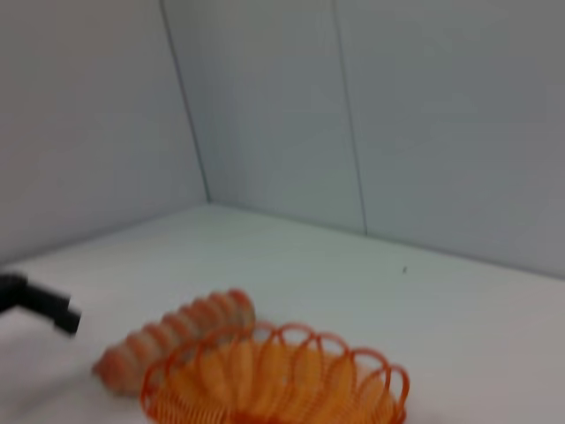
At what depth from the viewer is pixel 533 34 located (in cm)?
44.7

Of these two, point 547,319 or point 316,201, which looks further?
point 316,201

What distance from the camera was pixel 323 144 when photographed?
71.3 centimetres

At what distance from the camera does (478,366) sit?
1.265 ft

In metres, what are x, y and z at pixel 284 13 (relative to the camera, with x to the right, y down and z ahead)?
(-0.005, -0.257, 0.693)

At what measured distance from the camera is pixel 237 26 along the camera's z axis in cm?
78.7

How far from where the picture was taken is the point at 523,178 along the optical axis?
495 mm

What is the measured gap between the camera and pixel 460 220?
570mm

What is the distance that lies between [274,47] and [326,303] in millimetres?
386

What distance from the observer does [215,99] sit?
2.975ft

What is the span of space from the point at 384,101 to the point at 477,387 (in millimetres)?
341

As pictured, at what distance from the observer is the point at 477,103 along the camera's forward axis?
50.9 centimetres

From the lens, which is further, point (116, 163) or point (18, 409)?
point (116, 163)

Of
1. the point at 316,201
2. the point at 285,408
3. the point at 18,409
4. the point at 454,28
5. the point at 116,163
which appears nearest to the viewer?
the point at 285,408

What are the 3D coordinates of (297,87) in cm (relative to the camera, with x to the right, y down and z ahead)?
(1.2, -16.9, 72.2)

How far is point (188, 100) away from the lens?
98.2 cm

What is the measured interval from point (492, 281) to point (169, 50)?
69.5 cm

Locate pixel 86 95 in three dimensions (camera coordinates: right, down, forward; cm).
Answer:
(-32.5, -18.9, 87.0)

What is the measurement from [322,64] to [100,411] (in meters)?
0.461

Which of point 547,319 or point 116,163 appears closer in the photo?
point 547,319

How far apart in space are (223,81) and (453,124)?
1.457ft

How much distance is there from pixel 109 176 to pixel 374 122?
493mm

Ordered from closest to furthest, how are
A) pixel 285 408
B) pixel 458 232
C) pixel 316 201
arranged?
pixel 285 408
pixel 458 232
pixel 316 201
